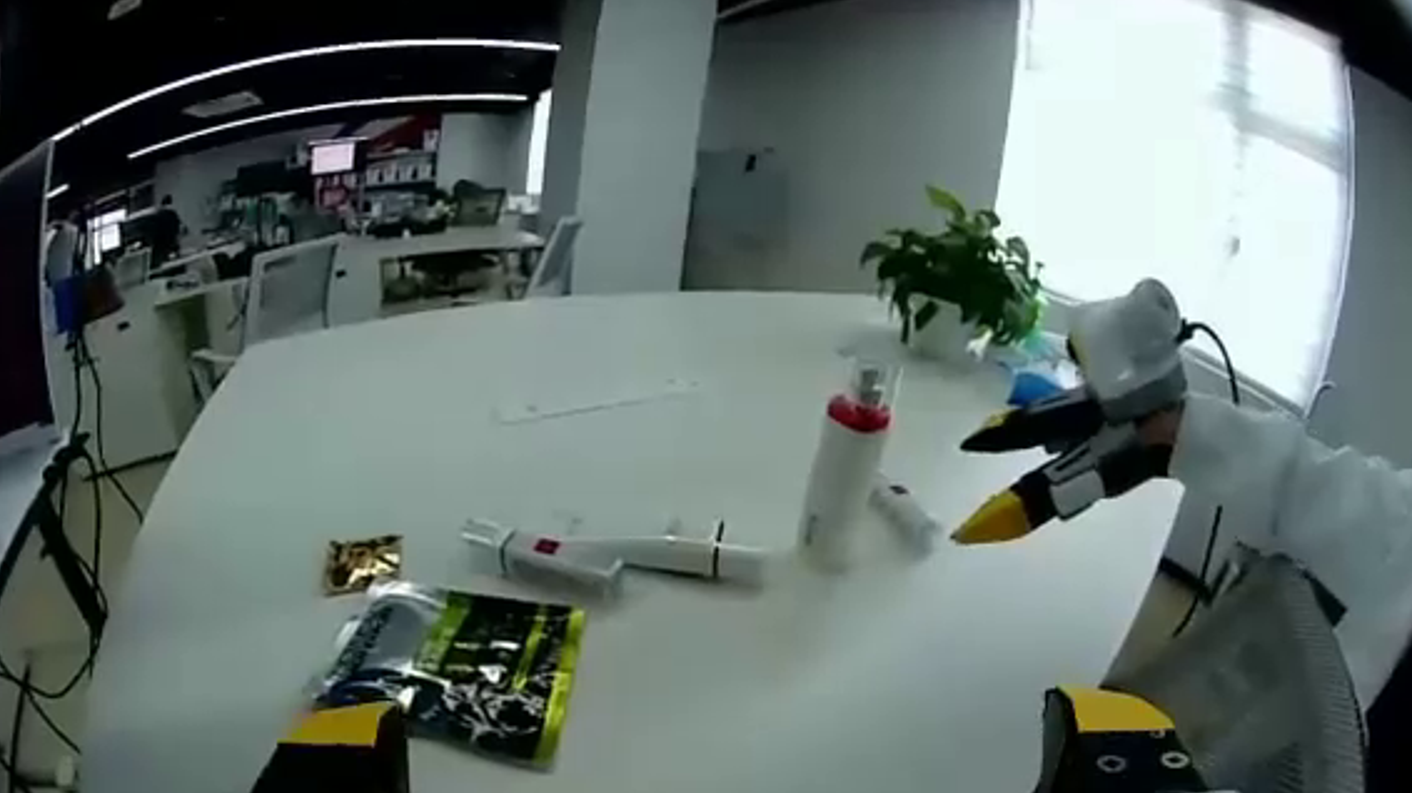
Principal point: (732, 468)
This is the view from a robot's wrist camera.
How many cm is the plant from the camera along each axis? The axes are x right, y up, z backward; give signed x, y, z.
49.4, 37.7, -92.3

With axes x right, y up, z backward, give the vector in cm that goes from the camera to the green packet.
-14.7, -12.3, -26.7

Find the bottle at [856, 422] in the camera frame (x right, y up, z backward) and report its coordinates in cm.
8.7, 2.5, -34.5

